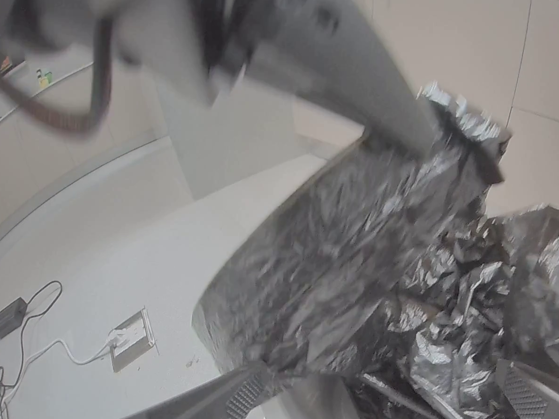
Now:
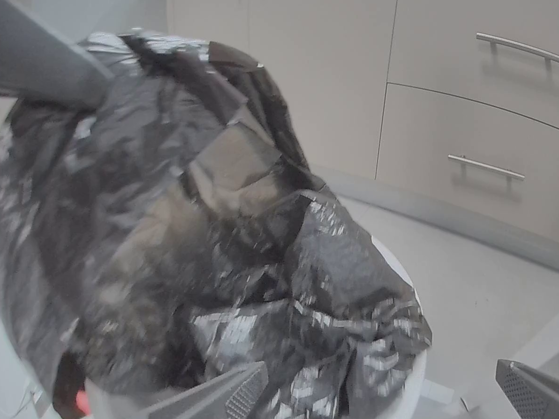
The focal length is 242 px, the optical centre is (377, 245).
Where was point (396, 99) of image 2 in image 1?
[519, 124]
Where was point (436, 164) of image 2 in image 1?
[550, 192]
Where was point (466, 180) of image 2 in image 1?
out of view
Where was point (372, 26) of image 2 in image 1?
[502, 51]
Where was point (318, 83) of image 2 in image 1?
hidden
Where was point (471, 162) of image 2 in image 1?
out of view
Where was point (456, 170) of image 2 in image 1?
out of view
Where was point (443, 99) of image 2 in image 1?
out of view
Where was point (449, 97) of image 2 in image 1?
out of view
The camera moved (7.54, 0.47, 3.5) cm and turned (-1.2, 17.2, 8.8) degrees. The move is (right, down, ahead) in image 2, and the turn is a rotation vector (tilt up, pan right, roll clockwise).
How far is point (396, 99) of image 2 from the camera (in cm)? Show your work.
Match in image 1: (519, 124)
Lens distortion: too large to triangulate
Estimated depth ≈ 43.7 cm
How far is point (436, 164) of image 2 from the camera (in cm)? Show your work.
Match in image 1: (550, 192)
Lens distortion: too large to triangulate
Estimated depth ≈ 49.2 cm
